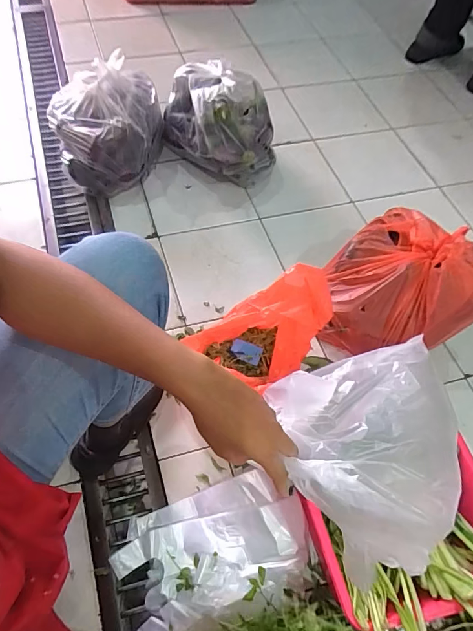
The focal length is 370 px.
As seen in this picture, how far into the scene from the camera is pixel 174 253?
1039 mm

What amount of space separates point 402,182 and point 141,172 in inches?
36.30

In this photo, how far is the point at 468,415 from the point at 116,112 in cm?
116.9

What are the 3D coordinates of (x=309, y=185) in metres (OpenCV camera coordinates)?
(0.209, -0.371, 1.224)

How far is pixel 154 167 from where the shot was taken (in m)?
1.228

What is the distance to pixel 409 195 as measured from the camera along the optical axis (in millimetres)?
1296

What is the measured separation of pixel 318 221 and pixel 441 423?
866mm

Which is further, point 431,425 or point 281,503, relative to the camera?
point 281,503

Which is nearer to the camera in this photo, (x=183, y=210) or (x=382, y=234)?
(x=382, y=234)

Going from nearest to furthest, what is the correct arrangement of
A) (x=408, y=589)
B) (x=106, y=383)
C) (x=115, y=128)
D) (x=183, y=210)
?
1. (x=106, y=383)
2. (x=408, y=589)
3. (x=115, y=128)
4. (x=183, y=210)

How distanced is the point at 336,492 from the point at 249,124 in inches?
40.52

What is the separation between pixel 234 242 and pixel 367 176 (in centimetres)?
67.6

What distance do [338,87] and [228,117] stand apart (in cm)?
78.3

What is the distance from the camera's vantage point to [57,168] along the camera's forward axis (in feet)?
3.899

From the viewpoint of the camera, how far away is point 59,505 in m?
0.404

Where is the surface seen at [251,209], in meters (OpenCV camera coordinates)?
(0.034, -0.299, 1.175)

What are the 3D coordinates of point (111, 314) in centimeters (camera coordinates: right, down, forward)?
(-11.2, 0.1, 32.3)

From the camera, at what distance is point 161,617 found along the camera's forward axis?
564mm

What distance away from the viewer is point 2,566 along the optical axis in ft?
1.111

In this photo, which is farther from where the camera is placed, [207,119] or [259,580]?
[207,119]

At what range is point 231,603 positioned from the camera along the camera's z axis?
0.572 meters

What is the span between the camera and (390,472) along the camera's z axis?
382mm

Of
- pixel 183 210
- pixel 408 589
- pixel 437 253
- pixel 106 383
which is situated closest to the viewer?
pixel 106 383
